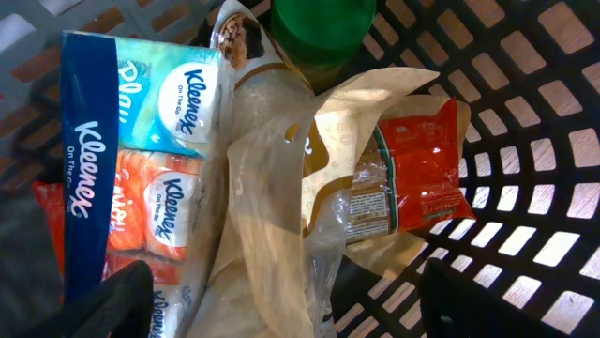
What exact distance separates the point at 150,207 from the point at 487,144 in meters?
0.230

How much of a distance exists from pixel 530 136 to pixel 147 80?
0.227 metres

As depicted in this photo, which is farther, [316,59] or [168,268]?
[316,59]

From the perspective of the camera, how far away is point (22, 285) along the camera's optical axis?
0.766 ft

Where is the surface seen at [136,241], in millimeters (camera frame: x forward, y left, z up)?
(145, 79, -35)

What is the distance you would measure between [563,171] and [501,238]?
5.3cm

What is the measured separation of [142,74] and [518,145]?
0.231 m

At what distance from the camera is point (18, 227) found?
0.776 feet

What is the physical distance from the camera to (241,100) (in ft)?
0.635

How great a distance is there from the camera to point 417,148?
0.191 meters

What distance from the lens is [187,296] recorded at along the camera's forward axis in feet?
0.518

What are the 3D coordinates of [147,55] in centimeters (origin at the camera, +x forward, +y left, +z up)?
(14.0, 7.1, 5.3)

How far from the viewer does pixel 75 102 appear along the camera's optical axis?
0.139 meters

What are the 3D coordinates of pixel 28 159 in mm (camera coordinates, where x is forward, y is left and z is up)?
(217, 196, 8)

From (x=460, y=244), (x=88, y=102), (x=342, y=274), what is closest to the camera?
(x=88, y=102)

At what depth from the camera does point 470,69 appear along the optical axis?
0.670 ft

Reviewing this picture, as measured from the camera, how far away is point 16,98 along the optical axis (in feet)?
0.570

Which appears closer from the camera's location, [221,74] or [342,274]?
[221,74]

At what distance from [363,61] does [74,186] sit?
22.4cm

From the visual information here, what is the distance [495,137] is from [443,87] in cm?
5.2

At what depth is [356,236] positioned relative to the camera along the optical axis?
195 millimetres

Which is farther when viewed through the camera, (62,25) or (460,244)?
(460,244)

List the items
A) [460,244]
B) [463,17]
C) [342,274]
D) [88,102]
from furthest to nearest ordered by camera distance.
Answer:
[342,274]
[460,244]
[463,17]
[88,102]
